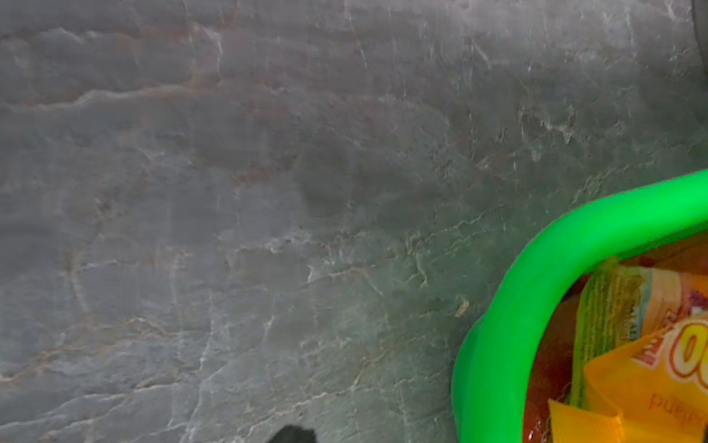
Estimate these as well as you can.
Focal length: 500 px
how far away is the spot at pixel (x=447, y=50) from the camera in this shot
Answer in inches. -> around 9.7 in
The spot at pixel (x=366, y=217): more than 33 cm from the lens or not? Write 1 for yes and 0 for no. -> 0
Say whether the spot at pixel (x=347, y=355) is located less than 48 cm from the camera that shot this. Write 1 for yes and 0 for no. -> 1
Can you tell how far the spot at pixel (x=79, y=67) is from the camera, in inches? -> around 8.1 in
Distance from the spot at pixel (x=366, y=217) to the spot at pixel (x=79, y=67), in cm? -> around 11.2 cm
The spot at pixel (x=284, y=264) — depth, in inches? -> around 8.4 in
